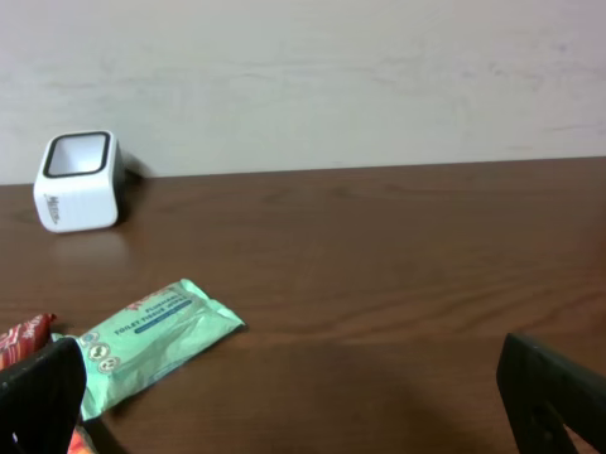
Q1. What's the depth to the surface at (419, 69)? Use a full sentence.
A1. Relative to the camera, the surface at (419, 69) sits at a depth of 54.9 cm.

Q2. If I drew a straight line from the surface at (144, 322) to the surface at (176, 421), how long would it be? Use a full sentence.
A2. The estimated distance from the surface at (176, 421) to the surface at (144, 322) is 7.7 cm.

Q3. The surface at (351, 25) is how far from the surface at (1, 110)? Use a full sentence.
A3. From the surface at (1, 110) to the surface at (351, 25) it is 47.8 cm.

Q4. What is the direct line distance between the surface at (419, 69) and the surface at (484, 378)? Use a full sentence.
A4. The actual distance between the surface at (419, 69) and the surface at (484, 378) is close to 40.9 cm.

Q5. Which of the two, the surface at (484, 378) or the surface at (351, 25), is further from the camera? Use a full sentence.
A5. Between the surface at (484, 378) and the surface at (351, 25), the more distant from the lens is the surface at (351, 25).

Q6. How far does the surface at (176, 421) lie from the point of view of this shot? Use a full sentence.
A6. The picture puts the surface at (176, 421) at a depth of 26.4 cm.

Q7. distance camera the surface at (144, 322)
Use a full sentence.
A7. In this image, the depth of the surface at (144, 322) is roughly 30.3 cm.

